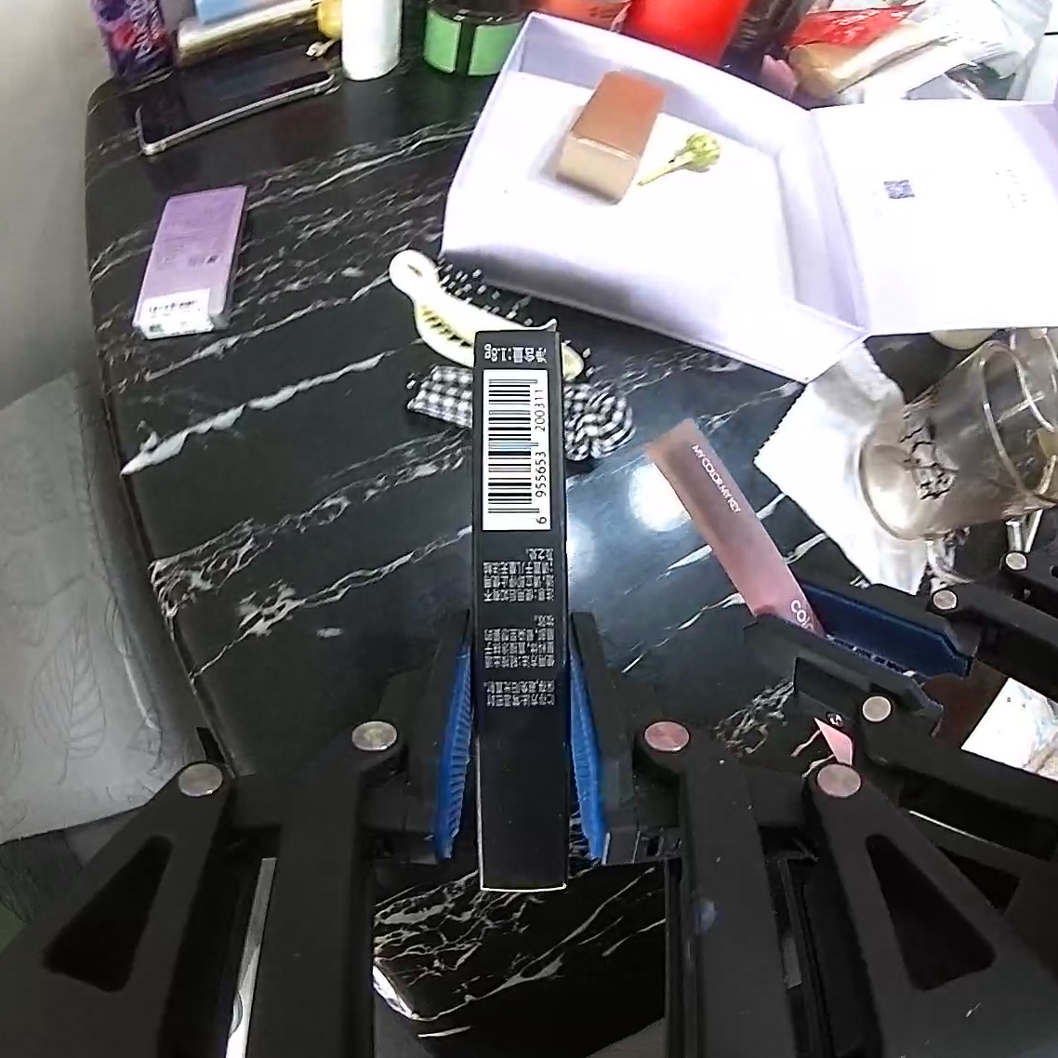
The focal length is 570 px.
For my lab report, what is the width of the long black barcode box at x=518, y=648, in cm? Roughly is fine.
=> Best guess: 2 cm.
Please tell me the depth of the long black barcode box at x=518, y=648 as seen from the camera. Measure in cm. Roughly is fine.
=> Maybe 10 cm.
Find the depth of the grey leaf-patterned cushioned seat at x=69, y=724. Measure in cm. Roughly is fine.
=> Somewhere near 39 cm.
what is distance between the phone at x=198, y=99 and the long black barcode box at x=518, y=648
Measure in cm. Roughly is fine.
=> Approximately 43 cm.
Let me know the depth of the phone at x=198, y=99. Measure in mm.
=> It's about 298 mm away.
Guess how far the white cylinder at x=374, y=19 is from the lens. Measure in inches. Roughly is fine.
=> Depth: 11 in.
